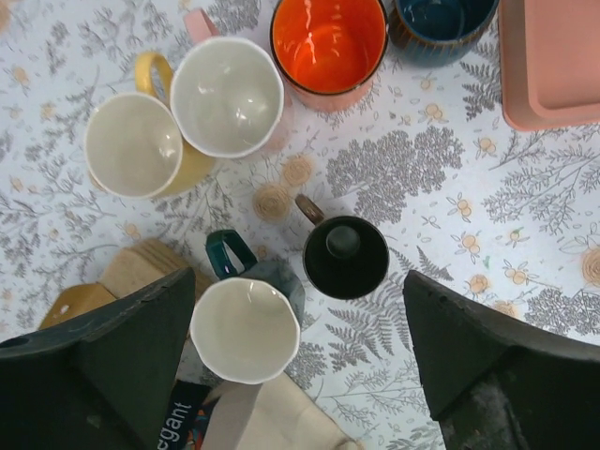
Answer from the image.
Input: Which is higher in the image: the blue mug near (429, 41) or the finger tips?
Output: the blue mug near (429, 41)
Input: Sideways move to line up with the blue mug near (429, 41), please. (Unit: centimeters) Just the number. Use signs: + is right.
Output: +10.0
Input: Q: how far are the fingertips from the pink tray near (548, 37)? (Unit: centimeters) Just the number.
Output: 33.0
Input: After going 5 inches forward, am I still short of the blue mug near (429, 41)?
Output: yes
